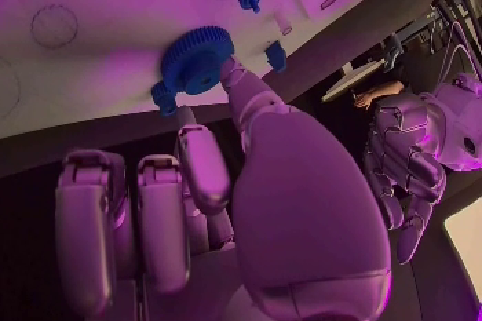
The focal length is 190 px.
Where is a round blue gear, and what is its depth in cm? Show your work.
Location: (193, 64)
Endpoints: (170, 88), (226, 32)
Span in the image = √((226 − 170)² + (88 − 32)²) = 79 px
True span ≈ 5.6 cm
Depth = focal length × true span ÷ span in the image = 190 × 5.6 ÷ 79 = 13.5 cm
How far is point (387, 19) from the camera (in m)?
0.283
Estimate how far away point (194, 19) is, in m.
0.107
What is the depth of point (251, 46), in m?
0.174
